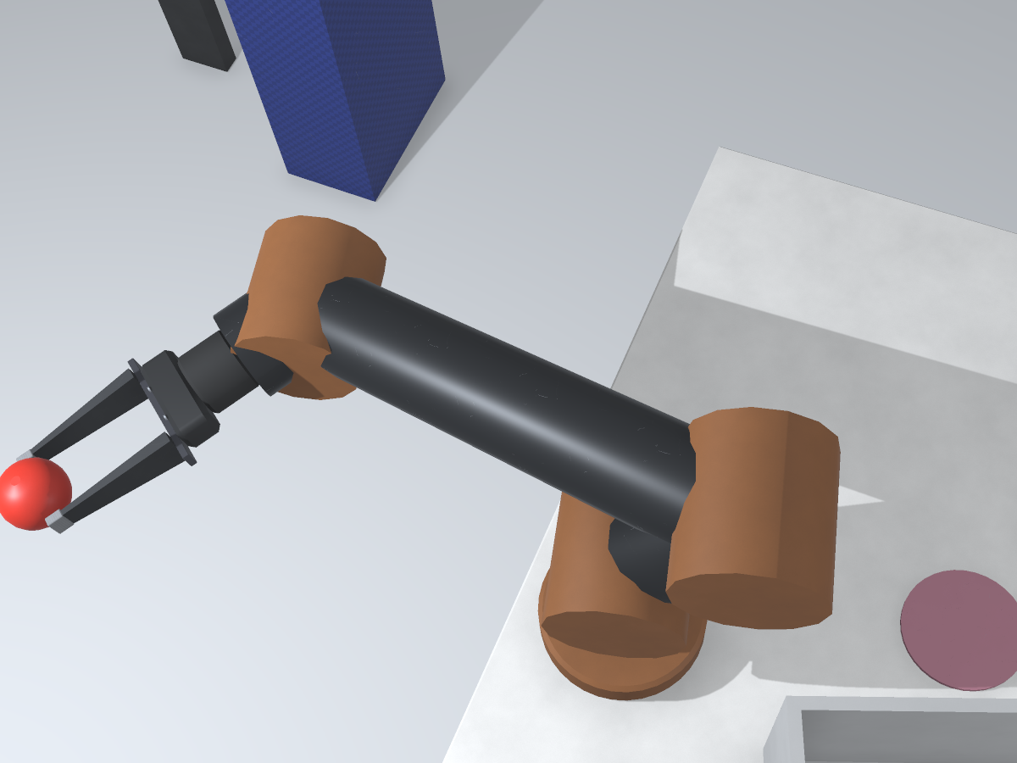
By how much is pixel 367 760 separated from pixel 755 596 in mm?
1062

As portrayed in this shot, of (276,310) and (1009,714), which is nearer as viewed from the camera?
(1009,714)

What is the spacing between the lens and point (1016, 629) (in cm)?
110.1

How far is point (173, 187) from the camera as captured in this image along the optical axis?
7.438 ft

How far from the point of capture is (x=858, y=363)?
1233 millimetres

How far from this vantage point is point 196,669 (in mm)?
1862

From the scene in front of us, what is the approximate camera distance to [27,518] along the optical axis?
106.8cm

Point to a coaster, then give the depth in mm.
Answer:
[961, 630], 1104 mm

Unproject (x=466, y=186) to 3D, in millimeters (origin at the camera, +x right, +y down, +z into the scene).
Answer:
(-71, -329, 2221)

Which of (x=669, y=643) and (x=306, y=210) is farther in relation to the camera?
(x=306, y=210)

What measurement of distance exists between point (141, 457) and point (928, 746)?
2.166ft

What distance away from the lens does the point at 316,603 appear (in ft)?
6.218

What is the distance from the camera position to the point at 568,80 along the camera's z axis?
2.312 meters

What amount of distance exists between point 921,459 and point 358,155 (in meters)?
1.191

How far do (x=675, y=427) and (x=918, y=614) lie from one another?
0.348m

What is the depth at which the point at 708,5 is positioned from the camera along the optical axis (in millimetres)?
2370

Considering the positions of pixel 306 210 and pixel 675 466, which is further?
pixel 306 210

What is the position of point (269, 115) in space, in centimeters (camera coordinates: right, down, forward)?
(-38.6, -42.9, 212.0)
